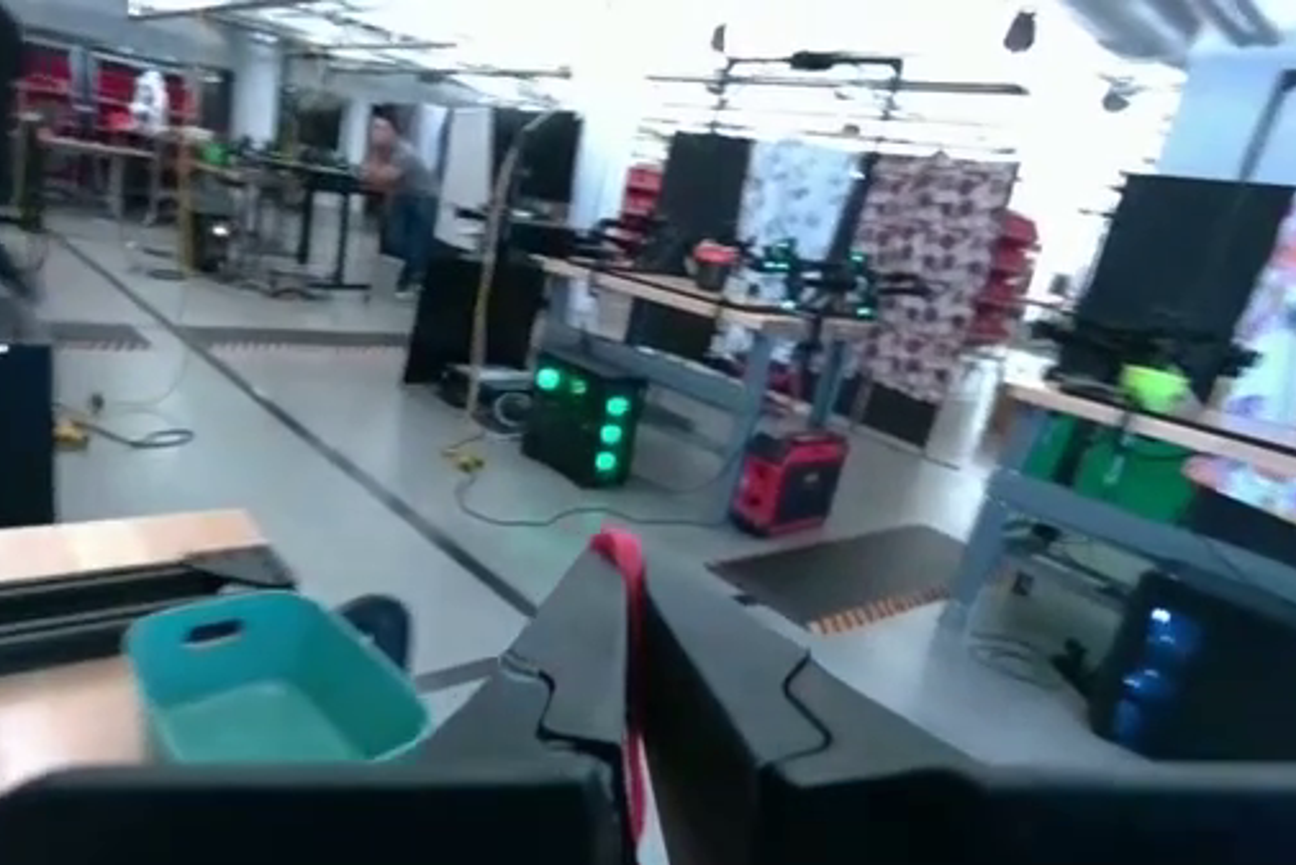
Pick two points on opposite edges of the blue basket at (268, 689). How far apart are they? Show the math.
Actual size ≈ 14.0 cm
Edge pixels: (137, 677), (406, 677)
Apparent size = 406 - 137 = 269 px
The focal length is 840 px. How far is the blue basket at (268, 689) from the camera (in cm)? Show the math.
Depth = focal length * actual size / apparent size = 840 * 14.0 / 269 = 43.7 cm
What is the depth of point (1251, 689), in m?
2.032
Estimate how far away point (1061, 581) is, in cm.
264.6
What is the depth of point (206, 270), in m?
5.310
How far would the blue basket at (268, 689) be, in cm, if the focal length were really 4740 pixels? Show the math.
Depth = focal length * actual size / apparent size = 4740 * 14.0 / 269 = 246.7 cm
